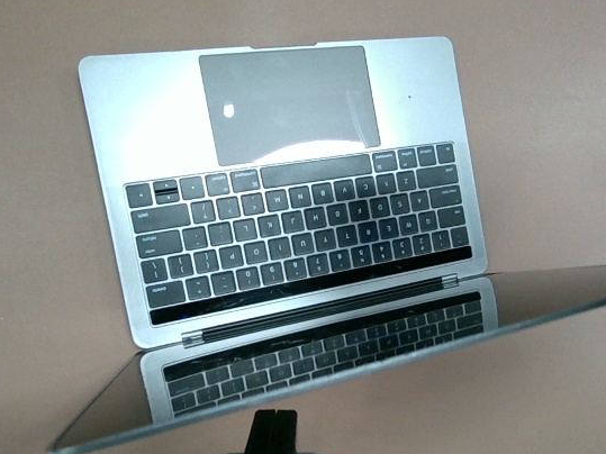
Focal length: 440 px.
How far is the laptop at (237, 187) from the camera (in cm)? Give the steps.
True size ≈ 30.2 cm
Edge pixels: (107, 209), (469, 150)
Size in pixels = √((469 - 107)² + (209 - 150)²) = 367 px
Depth = focal length · true size / size in pixels = 440 · 30.2 / 367 = 36.2 cm
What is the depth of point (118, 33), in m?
0.314
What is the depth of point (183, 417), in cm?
16.8
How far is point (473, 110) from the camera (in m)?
0.388
